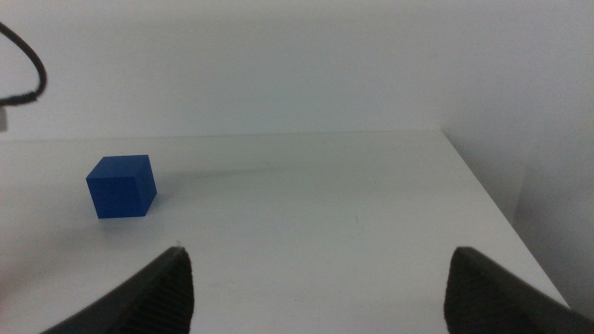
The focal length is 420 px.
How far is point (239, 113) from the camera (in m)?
0.631
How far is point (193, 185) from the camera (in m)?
0.517
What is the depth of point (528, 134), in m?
0.646
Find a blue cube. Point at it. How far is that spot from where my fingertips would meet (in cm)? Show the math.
Where the fingertips would meet: pixel (316, 282), depth ≈ 11.9 cm
Blue cube: pixel (121, 181), depth ≈ 43.4 cm
Forward = object depth - fingertip depth = 43.4 - 11.9 = 31.5 cm
Right of the fingertips ≈ -18.2 cm
Down from the fingertips ≈ -1.9 cm
Straight-line distance = √(forward² + right² + down²) = √(31.5² + (-18.2)² + (-1.9)²) = 36.4 cm
